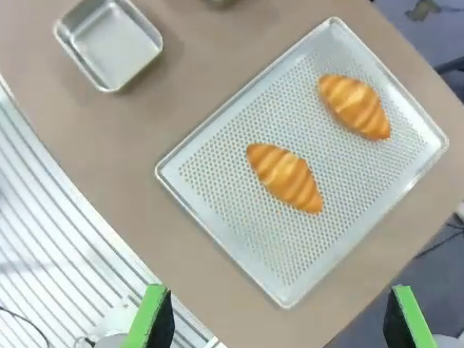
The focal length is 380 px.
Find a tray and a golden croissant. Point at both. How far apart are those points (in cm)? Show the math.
Tray: at (286, 247), depth ~ 59.8 cm
Golden croissant: at (284, 173), depth ~ 55.7 cm
Gap across the image ~ 11.5 cm
Depth gap = 59.8 - 55.7 = 4.1 cm
Distance = sqrt(gap across the image**2 + depth gap**2) = sqrt(11.5**2 + 4.1**2) = 12.2 cm
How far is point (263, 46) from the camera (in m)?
0.614
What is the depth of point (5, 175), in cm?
67.1
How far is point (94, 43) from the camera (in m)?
0.575
